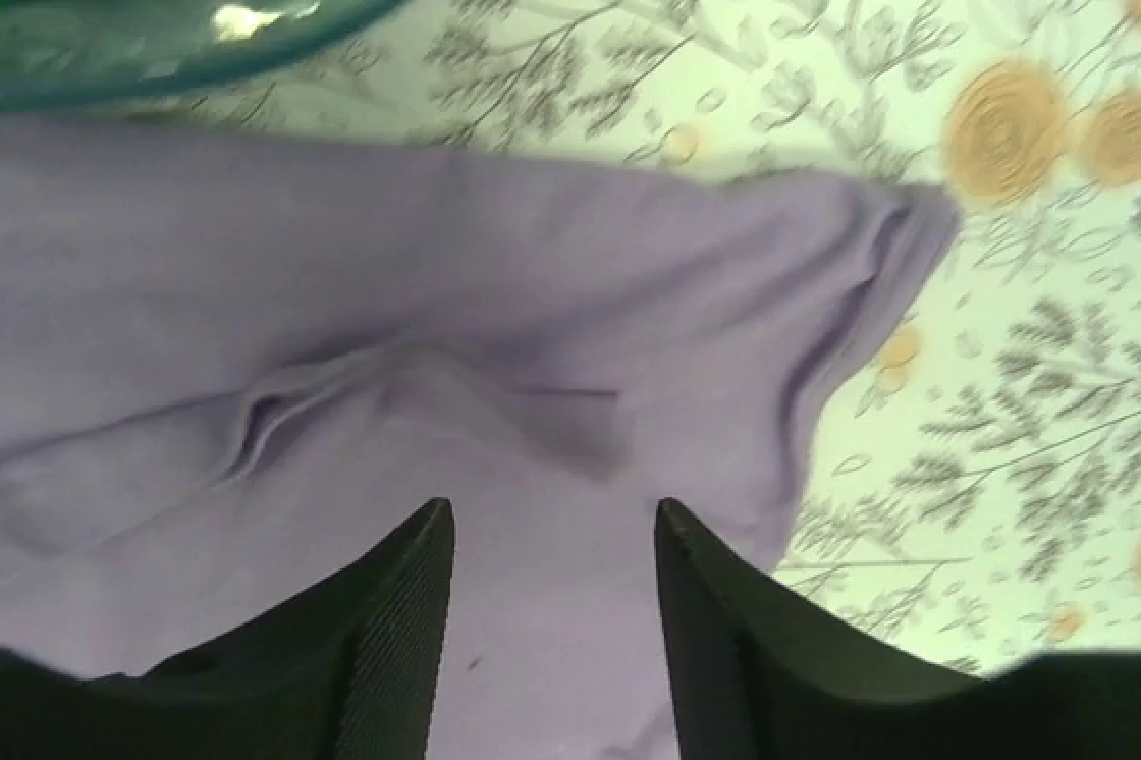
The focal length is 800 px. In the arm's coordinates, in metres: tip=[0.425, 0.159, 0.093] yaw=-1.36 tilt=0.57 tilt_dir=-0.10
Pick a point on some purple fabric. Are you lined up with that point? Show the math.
Purple fabric: at (202, 355)
Going straight down, the gripper lands at: (502, 394)
Error right in the image ≈ -0.075 m
Error up in the image ≈ 0.016 m
Image right, in the arm's axes = (cos(yaw), sin(yaw)) = (cos(-1.36), sin(-1.36)) = (0.209, -0.978)
Image up, in the arm's axes = (-sin(yaw), cos(yaw)) = (0.978, 0.209)
Move = error right * image right + error up * image up = -0.075 * (0.209, -0.978) + 0.016 * (0.978, 0.209) = (0.000, 0.077) m
Goal = tip + move = (0.425, 0.159) + (0.000, 0.077) = (0.425, 0.236) m
Distance to move = sqrt(0.000^2 + 0.077^2) = 0.077 m
Lined up (within 0.02 m)? 0.077 >= 0.02, so no
